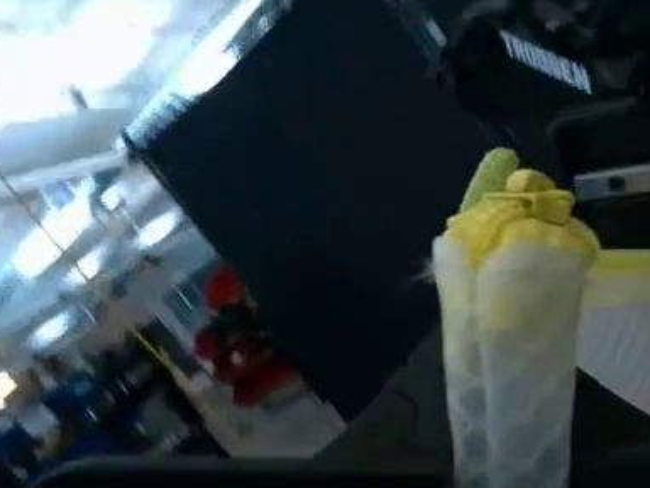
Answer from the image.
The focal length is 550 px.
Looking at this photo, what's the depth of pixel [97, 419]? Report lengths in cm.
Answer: 335.6 cm from the camera.
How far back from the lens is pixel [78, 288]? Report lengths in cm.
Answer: It's 398.2 cm away.
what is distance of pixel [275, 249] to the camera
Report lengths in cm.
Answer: The depth is 150.5 cm.
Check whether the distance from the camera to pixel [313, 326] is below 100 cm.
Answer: no
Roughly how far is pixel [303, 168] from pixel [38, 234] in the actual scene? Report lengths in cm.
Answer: Straight line: 322.8 cm.
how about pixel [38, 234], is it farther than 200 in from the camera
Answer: no
